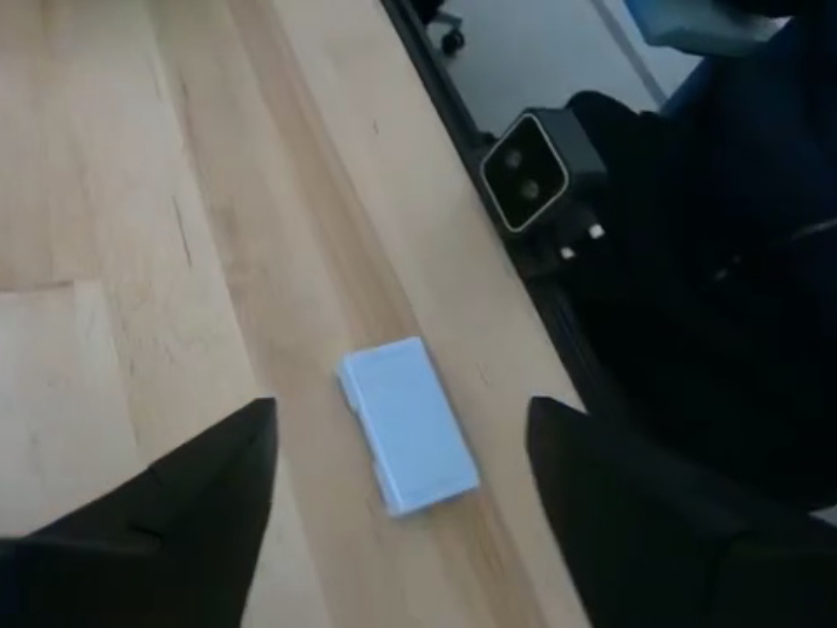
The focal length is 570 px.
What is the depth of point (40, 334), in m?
0.196
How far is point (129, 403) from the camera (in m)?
0.196
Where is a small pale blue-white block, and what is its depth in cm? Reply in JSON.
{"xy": [426, 471], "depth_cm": 20.1}
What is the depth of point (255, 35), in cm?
28.8
